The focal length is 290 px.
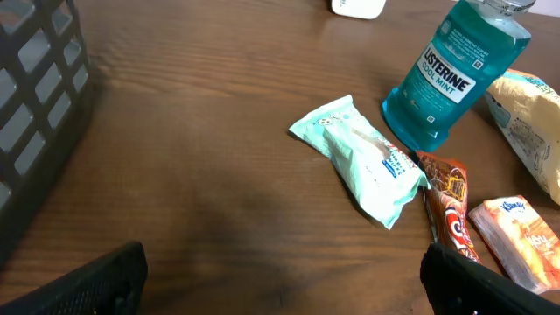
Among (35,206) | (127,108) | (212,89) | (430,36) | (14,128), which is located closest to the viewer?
(14,128)

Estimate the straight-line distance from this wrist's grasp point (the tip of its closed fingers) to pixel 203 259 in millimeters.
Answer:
119

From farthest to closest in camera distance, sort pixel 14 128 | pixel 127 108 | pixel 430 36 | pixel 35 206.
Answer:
1. pixel 430 36
2. pixel 127 108
3. pixel 35 206
4. pixel 14 128

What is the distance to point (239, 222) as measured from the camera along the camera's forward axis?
8.53 inches

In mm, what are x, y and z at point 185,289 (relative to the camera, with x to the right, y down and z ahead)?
(-62, 85, 182)

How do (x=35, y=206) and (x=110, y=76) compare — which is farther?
(x=110, y=76)

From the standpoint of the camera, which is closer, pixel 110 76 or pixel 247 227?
pixel 247 227

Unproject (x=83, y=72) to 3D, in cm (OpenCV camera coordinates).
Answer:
(-14.6, -6.3, 20.7)

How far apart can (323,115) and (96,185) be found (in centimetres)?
19.6

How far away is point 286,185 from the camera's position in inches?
9.64

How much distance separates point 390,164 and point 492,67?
0.346 ft

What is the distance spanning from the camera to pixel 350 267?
8.38 inches

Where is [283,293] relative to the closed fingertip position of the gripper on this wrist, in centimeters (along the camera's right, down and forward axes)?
(0.2, 5.9, 9.8)

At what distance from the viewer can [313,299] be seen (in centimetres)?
19.4

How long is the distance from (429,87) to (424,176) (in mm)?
80

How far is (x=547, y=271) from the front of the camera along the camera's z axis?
8.33 inches

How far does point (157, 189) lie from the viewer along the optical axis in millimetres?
218

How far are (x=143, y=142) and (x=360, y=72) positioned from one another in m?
0.273

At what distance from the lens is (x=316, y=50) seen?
381 millimetres

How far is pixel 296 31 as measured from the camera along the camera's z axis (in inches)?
15.66

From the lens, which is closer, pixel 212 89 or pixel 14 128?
pixel 14 128

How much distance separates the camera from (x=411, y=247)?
233 mm

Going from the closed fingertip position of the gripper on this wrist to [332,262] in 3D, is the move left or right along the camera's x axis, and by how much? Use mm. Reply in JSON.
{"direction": "right", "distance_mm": 39}

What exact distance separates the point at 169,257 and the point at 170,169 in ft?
0.235

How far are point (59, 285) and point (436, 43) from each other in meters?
0.283

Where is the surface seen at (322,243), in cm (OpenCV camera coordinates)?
(3.1, 6.6, 22.0)

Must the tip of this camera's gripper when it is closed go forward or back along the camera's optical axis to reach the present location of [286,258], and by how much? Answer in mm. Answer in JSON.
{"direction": "forward", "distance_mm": 112}
